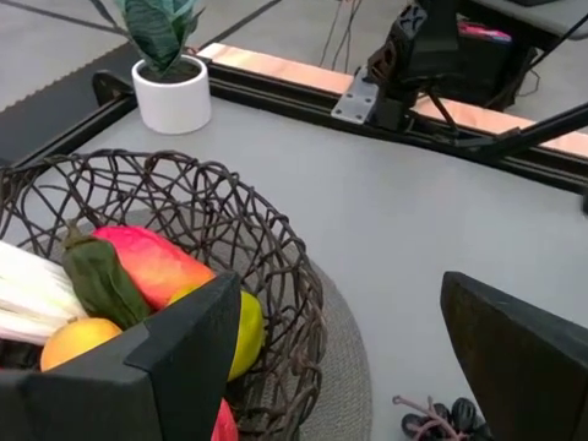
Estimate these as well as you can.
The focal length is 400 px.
How long would a straight line from the spot at pixel (505, 219) to the spot at pixel (451, 47) be?
a) 222 mm
b) 106 mm

a

How long would a straight line from the spot at pixel (486, 210) to the spot at pixel (65, 132) be?
a) 383 mm
b) 545 mm

b

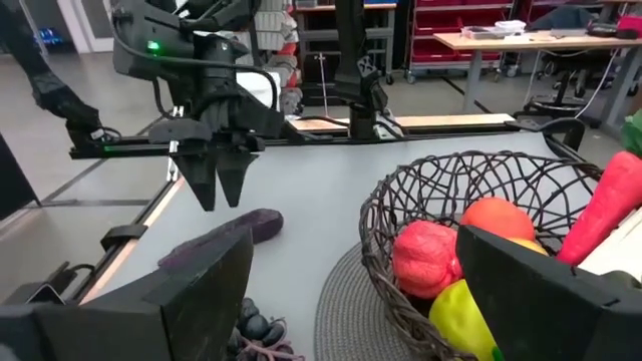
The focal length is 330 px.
How long would a straight line from the spot at pixel (247, 307) to the spot at pixel (60, 92) be?
a) 601 mm
b) 1050 mm
c) 1835 mm
d) 3205 mm

a

How long would a straight line from the spot at pixel (31, 234) to the spot at pixel (49, 248) be?
a) 222 mm
b) 994 mm
c) 2103 mm
d) 470 mm

a

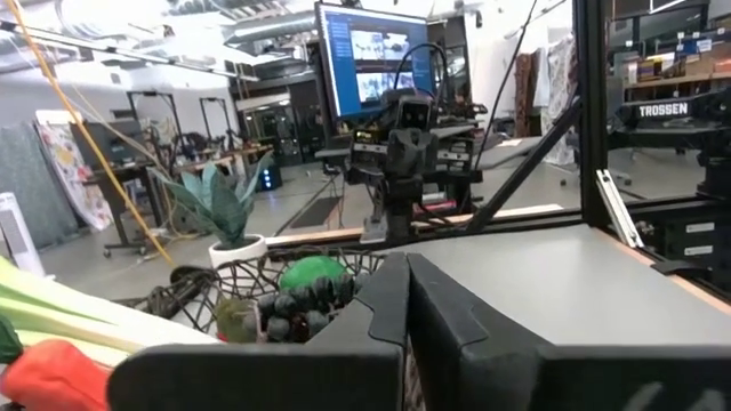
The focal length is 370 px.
How long would a straight line from the spot at pixel (48, 373) to the spot at pixel (388, 167) be?
a) 724 mm
b) 429 mm
c) 255 mm
d) 1220 mm

b

How long would a straight line from the spot at pixel (71, 40) to the spot at pixel (133, 140) be?
a) 3049 mm
b) 1688 mm
c) 9947 mm
d) 5507 mm

b

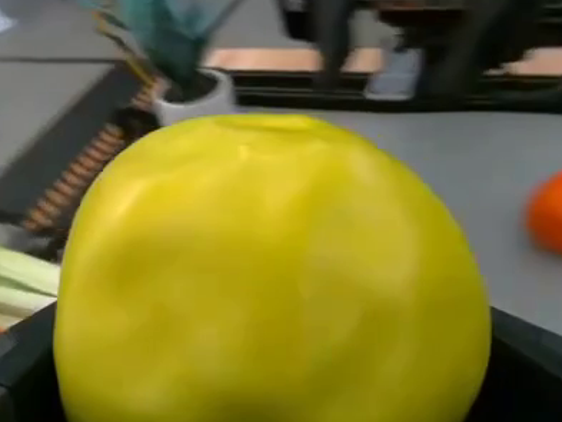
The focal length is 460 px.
How long would a straight line from the spot at pixel (26, 66) to the spot at pixel (504, 173) be?
a) 6496 mm
b) 3583 mm
c) 11777 mm
d) 21351 mm

b

How long would a straight line from the spot at pixel (53, 37) to the spot at pixel (19, 259) be?
a) 3902 mm
b) 7798 mm

a

